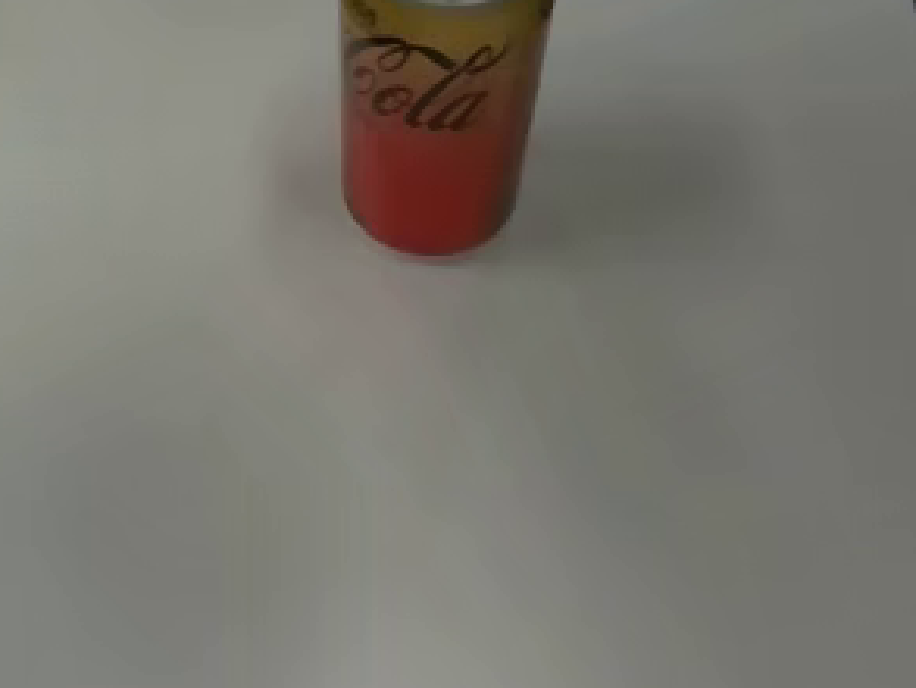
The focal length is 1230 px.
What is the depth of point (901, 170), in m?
0.44
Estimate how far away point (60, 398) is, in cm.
42.0
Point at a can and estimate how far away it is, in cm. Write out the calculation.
Pixel: (445, 104)
Edges: (342, 64), (542, 64)
Size in pixels = 542 − 342 = 200 px
Physical size ≈ 6.0 cm
Depth = focal length × physical size ÷ size in pixels = 1230 × 6.0 ÷ 200 = 36.9 cm
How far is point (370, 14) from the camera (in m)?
0.34
